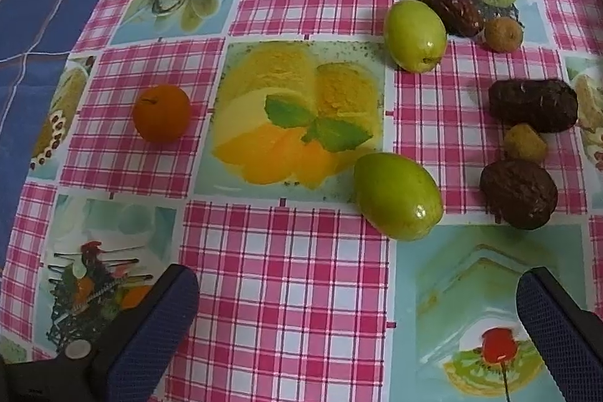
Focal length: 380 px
For the green fruit @ (398,195), the width is 50 millimetres.
The green fruit @ (398,195) and the smaller orange @ (162,111) are 147 millimetres apart.
Out of the smaller orange @ (162,111) and the green fruit @ (398,195), the one further from the camera is the smaller orange.
